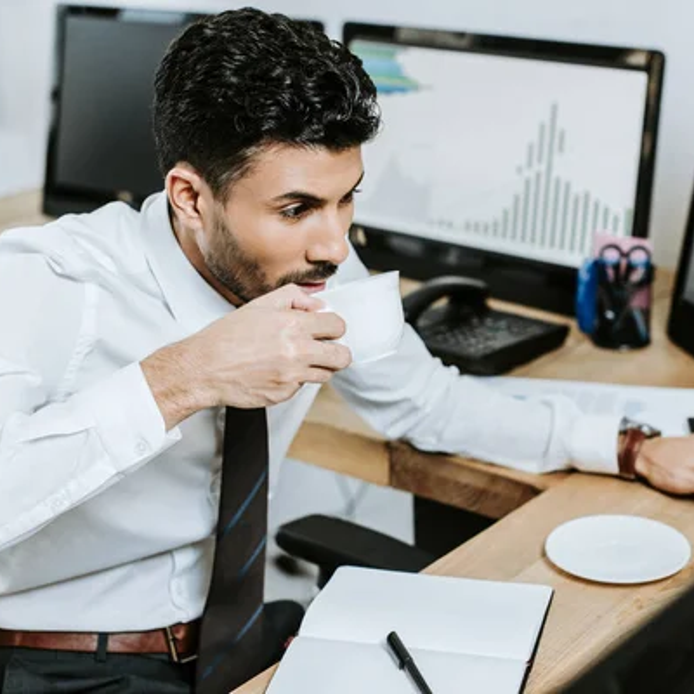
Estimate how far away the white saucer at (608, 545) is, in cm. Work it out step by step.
Opposite edges: (543, 550), (692, 550)
Physical span ≈ 15.9 cm
Apparent span = 692 − 543 = 149 px
Focal length ≈ 1250 px
Depth = focal length × physical span / apparent span = 1250 × 15.9 / 149 = 133.4 cm
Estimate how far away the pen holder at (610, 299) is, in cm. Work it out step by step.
Opposite edges: (614, 236), (614, 349)
Physical span ≈ 17.8 cm
Apparent span = 349 − 236 = 113 px
Depth = focal length × physical span / apparent span = 1250 × 17.8 / 113 = 196.9 cm
